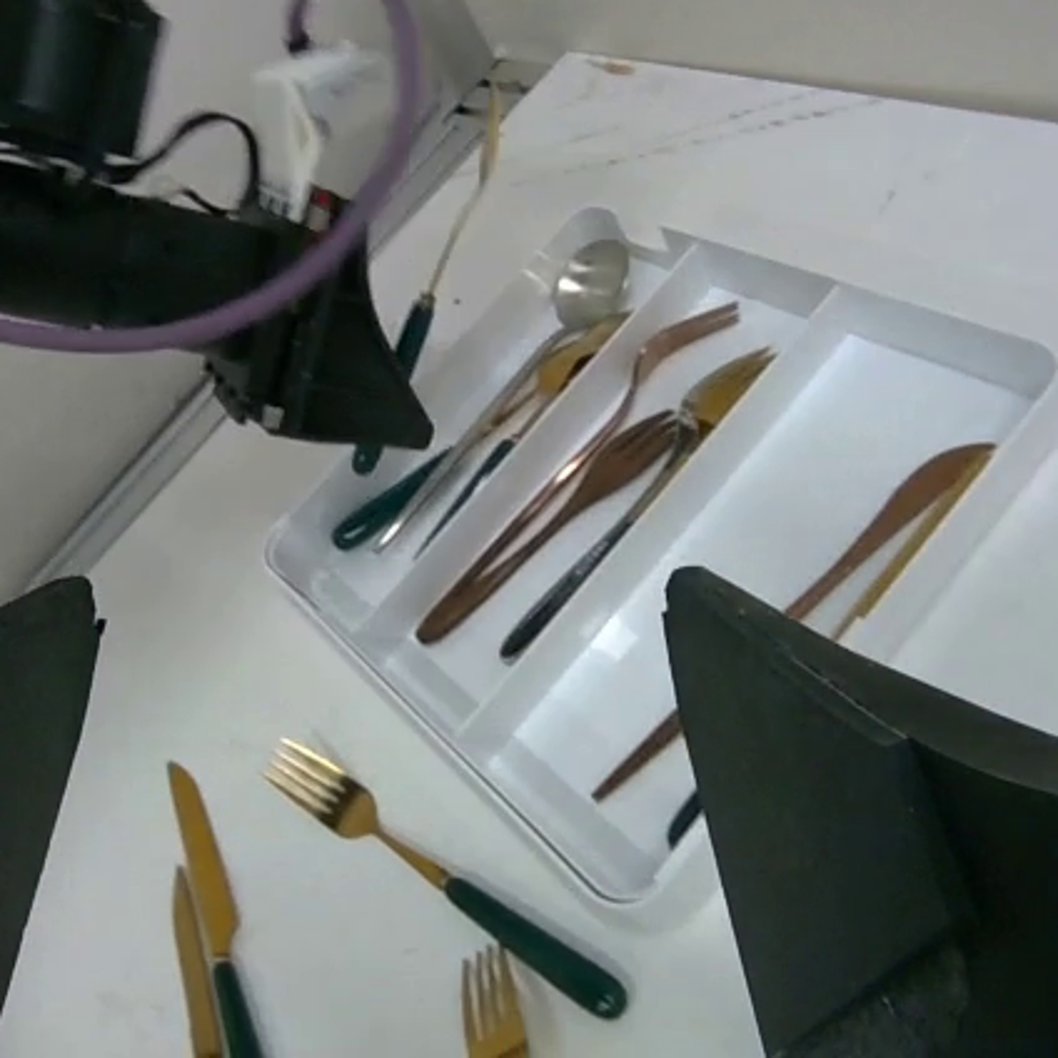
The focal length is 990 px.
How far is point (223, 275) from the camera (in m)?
0.366
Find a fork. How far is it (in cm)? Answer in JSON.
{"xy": [305, 777], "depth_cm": 46.8}
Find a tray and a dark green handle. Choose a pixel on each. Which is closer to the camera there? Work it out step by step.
Tray: at (877, 383), depth ≈ 43.1 cm
Dark green handle: at (572, 971), depth ≈ 35.5 cm
Depths: 35.5 < 43.1
Answer: dark green handle
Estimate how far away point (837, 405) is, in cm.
43.5
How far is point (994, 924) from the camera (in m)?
0.065
